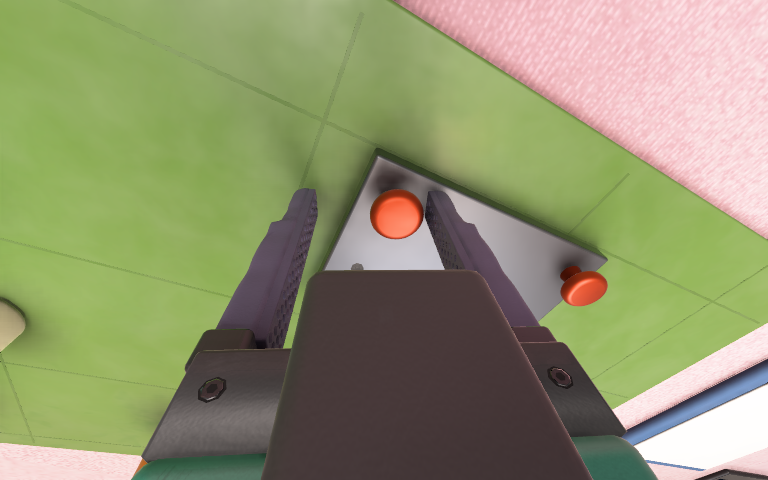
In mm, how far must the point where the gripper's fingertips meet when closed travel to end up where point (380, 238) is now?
25

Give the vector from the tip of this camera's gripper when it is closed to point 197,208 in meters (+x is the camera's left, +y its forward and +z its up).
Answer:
(0.106, 0.011, -0.002)

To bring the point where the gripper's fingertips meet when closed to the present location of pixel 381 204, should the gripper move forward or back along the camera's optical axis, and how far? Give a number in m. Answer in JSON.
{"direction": "back", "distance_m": 0.023}

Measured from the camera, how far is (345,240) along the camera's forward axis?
0.596 feet

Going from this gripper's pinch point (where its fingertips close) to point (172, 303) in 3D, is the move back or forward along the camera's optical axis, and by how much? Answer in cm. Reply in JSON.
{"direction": "forward", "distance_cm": 5.5}

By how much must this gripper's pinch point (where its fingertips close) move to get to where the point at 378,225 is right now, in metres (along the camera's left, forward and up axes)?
(-0.004, -0.017, -0.013)

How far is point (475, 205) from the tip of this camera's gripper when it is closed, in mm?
61

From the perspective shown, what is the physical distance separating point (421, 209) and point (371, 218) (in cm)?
2.6

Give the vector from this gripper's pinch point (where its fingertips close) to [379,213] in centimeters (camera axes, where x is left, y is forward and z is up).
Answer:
(-0.4, -2.1, -0.8)

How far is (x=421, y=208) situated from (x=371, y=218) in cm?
2.6

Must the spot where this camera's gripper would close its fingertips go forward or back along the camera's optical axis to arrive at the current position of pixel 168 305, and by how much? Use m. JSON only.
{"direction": "forward", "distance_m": 0.056}

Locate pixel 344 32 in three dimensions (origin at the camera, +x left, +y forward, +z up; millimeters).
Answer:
(18, 133, 94)

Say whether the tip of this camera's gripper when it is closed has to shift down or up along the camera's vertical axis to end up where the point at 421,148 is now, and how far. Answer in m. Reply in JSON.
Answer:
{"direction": "up", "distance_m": 0.031}

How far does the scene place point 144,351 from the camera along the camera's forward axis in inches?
9.96

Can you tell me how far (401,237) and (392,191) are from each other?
0.084ft

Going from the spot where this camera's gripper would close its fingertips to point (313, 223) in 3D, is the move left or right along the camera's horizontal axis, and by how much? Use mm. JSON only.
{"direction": "left", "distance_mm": 29}

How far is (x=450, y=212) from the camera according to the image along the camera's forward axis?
14.2 centimetres

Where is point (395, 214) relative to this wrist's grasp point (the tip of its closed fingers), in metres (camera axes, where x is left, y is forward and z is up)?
(-0.012, -0.020, -0.008)

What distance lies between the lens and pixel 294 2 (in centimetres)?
12.5

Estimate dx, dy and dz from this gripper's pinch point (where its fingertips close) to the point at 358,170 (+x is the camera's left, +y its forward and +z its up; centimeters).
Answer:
(0.8, 0.3, 1.9)
